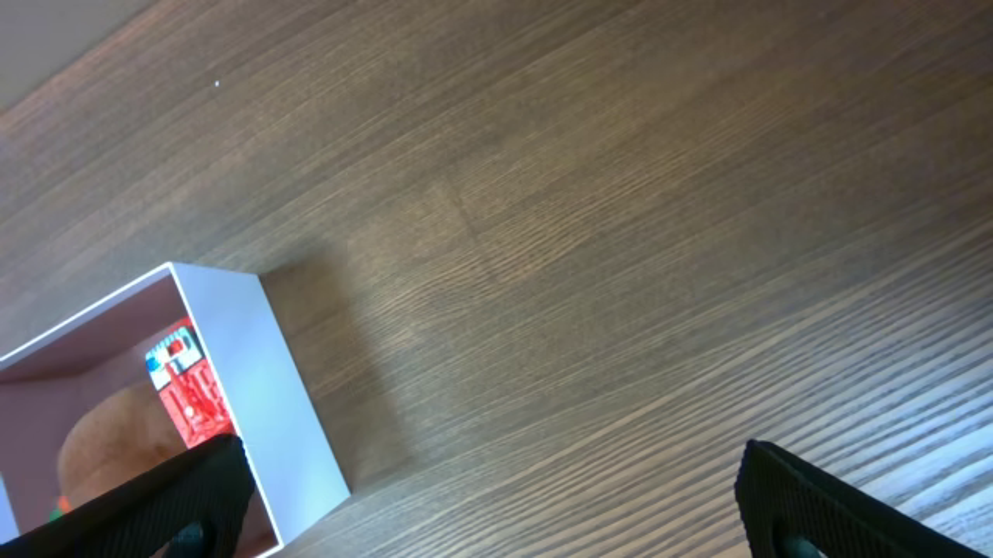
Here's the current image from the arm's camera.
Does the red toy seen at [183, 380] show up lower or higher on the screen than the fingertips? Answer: higher
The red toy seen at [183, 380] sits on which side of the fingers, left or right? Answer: left
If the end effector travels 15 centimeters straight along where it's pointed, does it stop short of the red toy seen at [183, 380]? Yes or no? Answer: yes
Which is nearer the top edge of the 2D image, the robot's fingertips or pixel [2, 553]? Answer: the robot's fingertips
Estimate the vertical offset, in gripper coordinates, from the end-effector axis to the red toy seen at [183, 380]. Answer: 13.0 centimeters down
